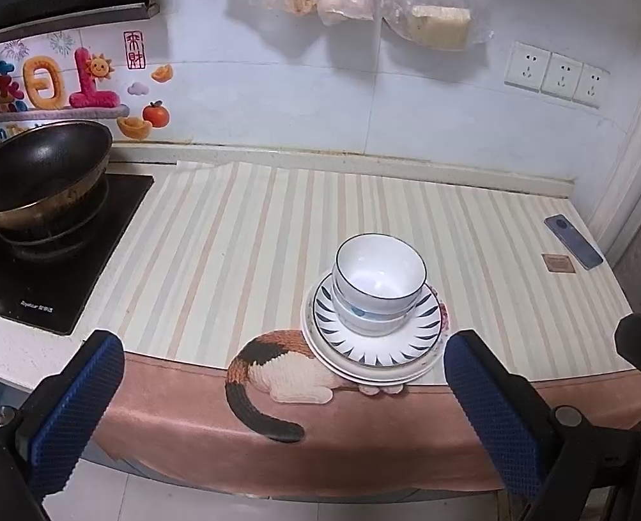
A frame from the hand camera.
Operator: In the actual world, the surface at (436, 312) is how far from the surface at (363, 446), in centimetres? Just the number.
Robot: 20.8
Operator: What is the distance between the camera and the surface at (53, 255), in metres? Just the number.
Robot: 0.558
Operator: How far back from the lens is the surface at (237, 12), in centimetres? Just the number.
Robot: 57.3
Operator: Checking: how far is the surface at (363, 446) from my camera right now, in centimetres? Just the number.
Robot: 43.6
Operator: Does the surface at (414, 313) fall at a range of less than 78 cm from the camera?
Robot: Yes
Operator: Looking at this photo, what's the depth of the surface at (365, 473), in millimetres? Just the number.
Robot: 477
